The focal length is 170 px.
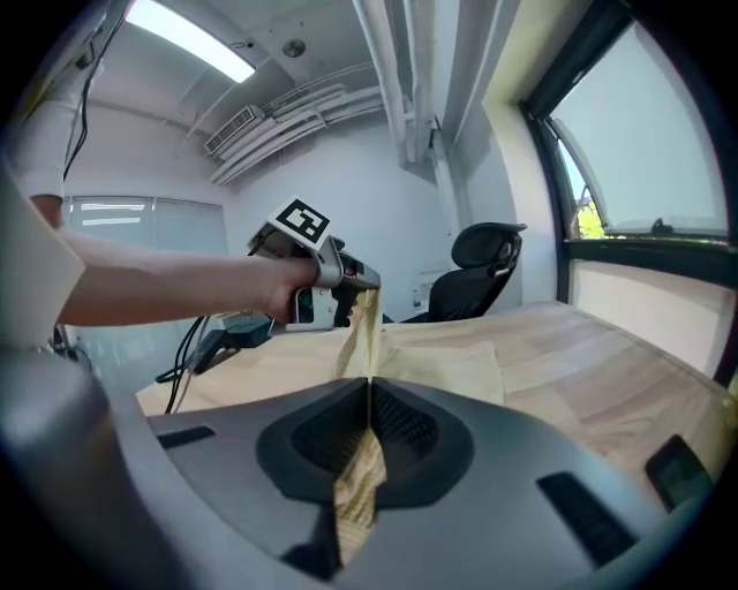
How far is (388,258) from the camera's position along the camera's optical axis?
189.8cm

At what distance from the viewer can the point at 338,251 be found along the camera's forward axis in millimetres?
220

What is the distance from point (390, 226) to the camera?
6.019ft

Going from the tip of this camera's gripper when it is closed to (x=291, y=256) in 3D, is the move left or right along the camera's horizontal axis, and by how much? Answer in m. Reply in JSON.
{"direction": "left", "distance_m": 0.087}

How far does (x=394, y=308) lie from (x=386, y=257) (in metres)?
0.58

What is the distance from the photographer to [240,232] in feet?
7.50

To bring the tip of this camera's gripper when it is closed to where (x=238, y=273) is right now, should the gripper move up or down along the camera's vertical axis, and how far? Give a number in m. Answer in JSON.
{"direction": "up", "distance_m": 0.071}

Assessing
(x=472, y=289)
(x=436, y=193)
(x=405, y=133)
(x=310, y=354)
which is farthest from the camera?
(x=436, y=193)

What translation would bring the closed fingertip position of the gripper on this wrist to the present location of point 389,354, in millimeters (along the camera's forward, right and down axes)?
(302, 55, 99)

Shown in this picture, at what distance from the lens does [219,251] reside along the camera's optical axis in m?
2.08

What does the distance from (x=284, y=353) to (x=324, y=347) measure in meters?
0.14

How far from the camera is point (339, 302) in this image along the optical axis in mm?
243

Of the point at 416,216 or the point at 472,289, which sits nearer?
the point at 472,289

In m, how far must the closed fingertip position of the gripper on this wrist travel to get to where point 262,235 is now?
0.18

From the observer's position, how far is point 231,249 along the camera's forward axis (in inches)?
92.91

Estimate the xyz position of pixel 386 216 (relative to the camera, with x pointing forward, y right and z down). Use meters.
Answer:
(1.824, 0.192, -0.844)

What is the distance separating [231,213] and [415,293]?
308.3 cm

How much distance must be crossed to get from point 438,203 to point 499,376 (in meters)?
1.88

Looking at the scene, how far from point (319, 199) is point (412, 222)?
1.15 metres

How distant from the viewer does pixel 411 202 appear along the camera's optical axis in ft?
5.71

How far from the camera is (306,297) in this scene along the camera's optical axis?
192mm

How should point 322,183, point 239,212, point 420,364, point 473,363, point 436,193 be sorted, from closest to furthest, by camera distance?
point 473,363
point 420,364
point 436,193
point 322,183
point 239,212

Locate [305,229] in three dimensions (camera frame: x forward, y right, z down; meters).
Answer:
(0.181, -0.072, -0.069)

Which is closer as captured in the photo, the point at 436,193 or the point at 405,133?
the point at 405,133

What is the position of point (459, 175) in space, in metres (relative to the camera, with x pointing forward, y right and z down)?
(1.283, 0.806, -1.046)

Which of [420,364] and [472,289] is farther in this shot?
[472,289]

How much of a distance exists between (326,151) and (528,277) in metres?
2.47
